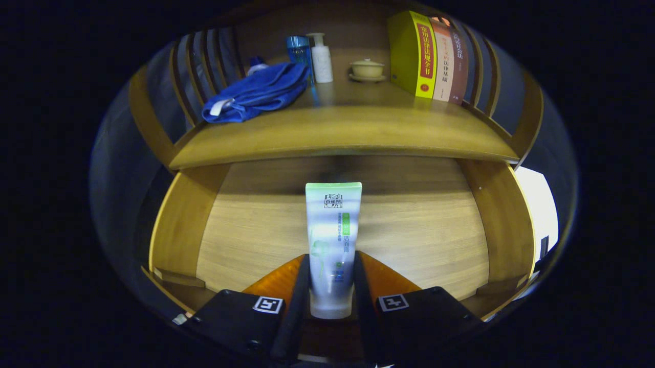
Estimate the camera's range to the surface at (224, 275). -> That's 18.7 centimeters.
Tell me how much more distant the surface at (202, 260) is than the surface at (314, 155). -> Estimated 4.4 centimeters.
Tell me how far into the scene the surface at (218, 128) sits, measured from the camera. -> 21.5 centimeters or so.
i need the depth for the surface at (263, 299) -> The camera is 6.0 centimeters from the surface at (263, 299).
distance camera the surface at (211, 234) -> About 23.1 centimeters from the camera.
